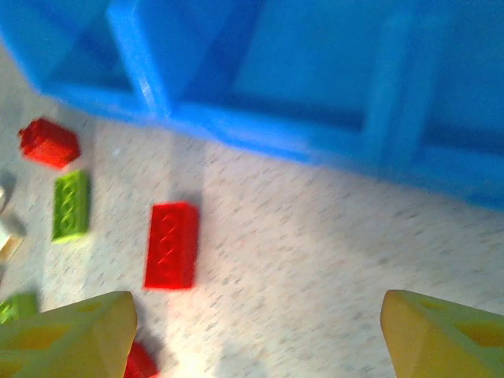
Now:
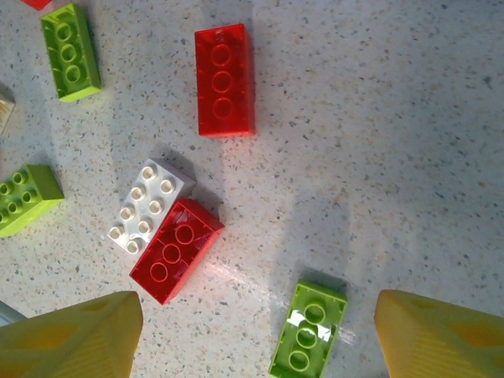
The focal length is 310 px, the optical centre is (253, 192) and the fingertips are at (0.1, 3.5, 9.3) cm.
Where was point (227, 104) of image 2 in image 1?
[168, 263]
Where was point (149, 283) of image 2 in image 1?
out of view
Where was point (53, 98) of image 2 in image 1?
[52, 236]
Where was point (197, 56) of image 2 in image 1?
[151, 222]
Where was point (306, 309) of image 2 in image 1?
out of view
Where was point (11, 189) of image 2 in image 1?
out of view
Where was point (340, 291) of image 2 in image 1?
out of view
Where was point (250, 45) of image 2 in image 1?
[195, 215]
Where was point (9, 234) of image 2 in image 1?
out of view
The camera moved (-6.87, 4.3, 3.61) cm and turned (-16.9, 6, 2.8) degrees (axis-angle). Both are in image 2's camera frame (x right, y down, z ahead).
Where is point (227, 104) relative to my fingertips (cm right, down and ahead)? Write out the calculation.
Same point in image 1: (168, 263)
Lens distortion: small
Corrected for the turn = (168, 263) rotated by (16.9, -6, -2.8) degrees = (136, 176)
Shift in x = 136 - 227 = -91 px
Pixels from centre = 136 - 253 = -117 px
Depth = (focal length * move right - pixels from centre * move ahead) / shift = (310 * (-6.87) - (-117) * 3.61) / (-91) = (-2129.7 - (-422.37)) / (-91) = -1707.33 / (-91) = 18.8 cm
Right of the camera = (x - centre x) * depth / focal length = (227 - 253) * 18.8 / 310 = -1.6 cm
Down from the camera = (y - centre y) * depth / focal length = (104 - 192) * 18.8 / 310 = -5.3 cm
From the fingertips = (right, down, depth) - fingertips = (-1.6, -5.3, 18.8) - (0.1, 3.5, 9.3) = (-1.7, -8.8, 9.5) cm
Between the fingers? no
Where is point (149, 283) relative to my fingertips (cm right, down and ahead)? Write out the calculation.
Same point in image 1: out of view, so can't triangulate
Depth ~ 20.3 cm
Right of the camera = (x - centre x) * depth / focal length = (149 - 253) * 20.3 / 310 = -6.8 cm
Down from the camera = (y - centre y) * depth / focal length = (283 - 192) * 20.3 / 310 = 6.0 cm
From the fingertips = (right, down, depth) - fingertips = (-6.8, 6.0, 20.3) - (0.1, 3.5, 9.3) = (-6.9, 2.5, 11.0) cm
Between the fingers? no
